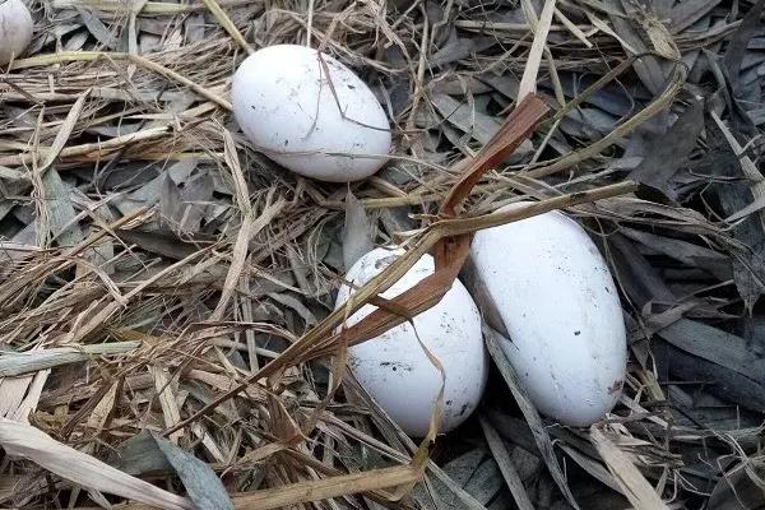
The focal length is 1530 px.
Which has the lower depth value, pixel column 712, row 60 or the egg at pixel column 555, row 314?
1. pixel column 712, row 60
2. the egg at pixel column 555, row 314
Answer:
2
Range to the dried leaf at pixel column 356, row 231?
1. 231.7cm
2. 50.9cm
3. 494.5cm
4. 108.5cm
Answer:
2
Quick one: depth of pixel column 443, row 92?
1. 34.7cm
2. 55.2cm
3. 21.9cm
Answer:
2
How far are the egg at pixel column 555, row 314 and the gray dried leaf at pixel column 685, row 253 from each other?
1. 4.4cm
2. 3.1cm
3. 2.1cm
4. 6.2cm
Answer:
4
